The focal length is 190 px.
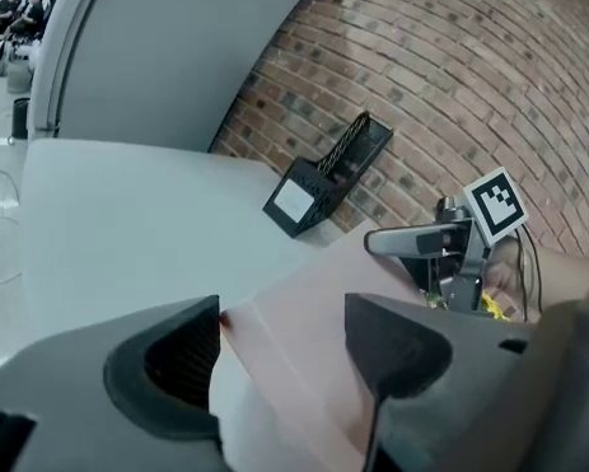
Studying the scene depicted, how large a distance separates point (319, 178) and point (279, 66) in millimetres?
525

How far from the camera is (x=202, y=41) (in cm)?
29.7

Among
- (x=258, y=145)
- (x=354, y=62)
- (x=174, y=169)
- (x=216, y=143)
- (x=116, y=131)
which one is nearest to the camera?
(x=174, y=169)

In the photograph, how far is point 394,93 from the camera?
41.1 cm

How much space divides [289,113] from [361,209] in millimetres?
382

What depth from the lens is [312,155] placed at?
557mm

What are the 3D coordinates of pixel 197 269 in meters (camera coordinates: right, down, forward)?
(-0.106, 0.039, 0.200)

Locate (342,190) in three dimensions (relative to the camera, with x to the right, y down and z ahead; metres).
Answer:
(0.111, -0.102, 0.421)

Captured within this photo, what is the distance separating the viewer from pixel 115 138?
1.060ft

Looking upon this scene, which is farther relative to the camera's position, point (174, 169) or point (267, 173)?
point (267, 173)

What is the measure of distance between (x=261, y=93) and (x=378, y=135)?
0.429m

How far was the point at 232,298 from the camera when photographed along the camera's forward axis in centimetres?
20.4

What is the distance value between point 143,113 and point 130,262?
1.446 feet

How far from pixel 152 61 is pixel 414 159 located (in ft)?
2.300

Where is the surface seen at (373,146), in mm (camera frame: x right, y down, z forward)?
(222, -240, 475)

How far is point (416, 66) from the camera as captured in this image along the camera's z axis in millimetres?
360

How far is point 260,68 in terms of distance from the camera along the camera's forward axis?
52.7 centimetres

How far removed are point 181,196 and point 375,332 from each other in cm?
29.0

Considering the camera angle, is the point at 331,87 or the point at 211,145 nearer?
the point at 331,87

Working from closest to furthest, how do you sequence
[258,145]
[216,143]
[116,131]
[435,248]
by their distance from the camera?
[435,248] → [116,131] → [258,145] → [216,143]

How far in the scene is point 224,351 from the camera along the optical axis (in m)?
0.160

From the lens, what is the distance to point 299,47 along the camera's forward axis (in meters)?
0.457

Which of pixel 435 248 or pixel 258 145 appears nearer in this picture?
pixel 435 248
